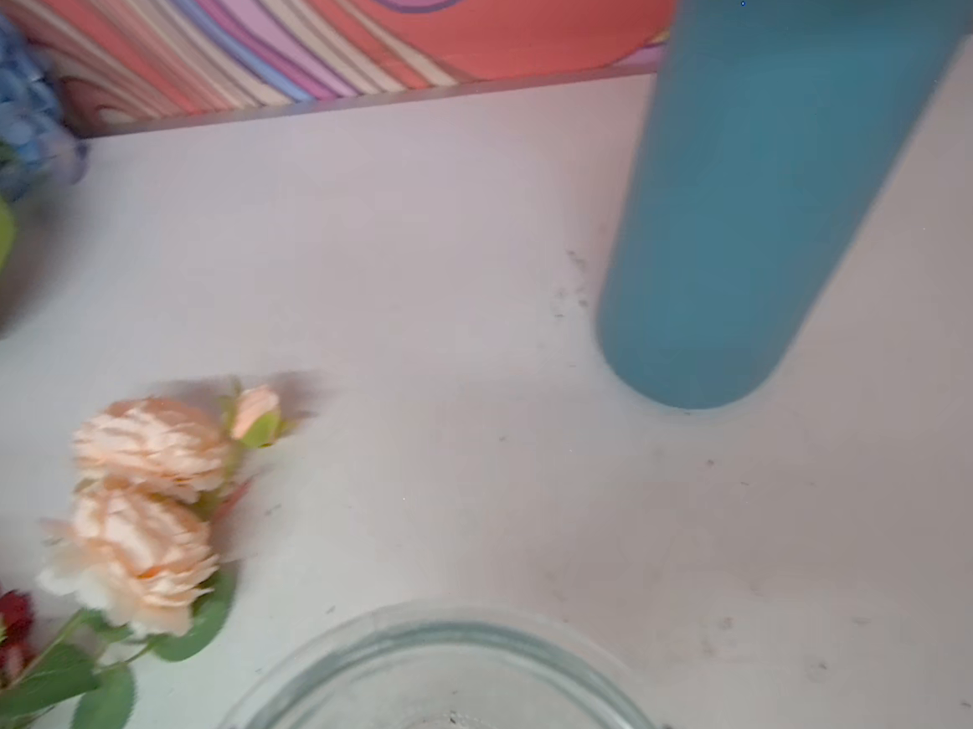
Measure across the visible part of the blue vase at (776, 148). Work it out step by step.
True span ~ 7.9 cm
Endpoints: (654, 94), (875, 193)
Span in the image = sqrt((875 - 654)**2 + (193 - 94)**2) = 242 px
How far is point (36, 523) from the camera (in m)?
0.320
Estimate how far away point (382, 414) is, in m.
0.322
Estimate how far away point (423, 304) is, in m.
0.349
